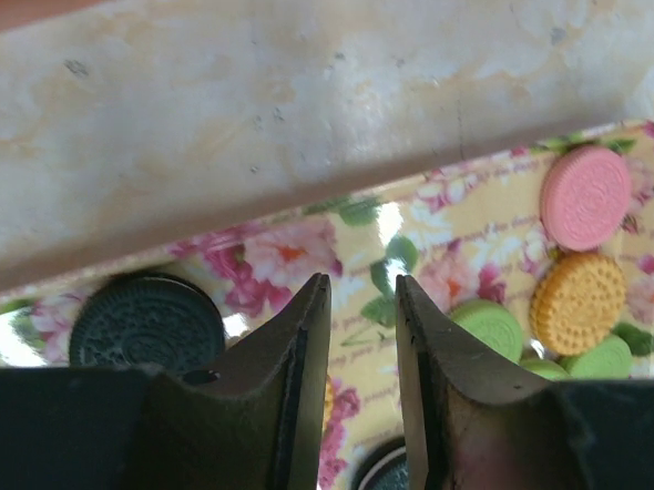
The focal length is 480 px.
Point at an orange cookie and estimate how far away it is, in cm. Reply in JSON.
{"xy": [580, 296], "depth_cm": 21.1}
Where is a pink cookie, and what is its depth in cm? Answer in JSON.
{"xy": [586, 187], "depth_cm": 20.1}
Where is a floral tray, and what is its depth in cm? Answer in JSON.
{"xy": [446, 226], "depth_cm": 18.7}
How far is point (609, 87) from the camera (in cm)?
20.1
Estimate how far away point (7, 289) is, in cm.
14.0
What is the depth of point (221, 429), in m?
0.046
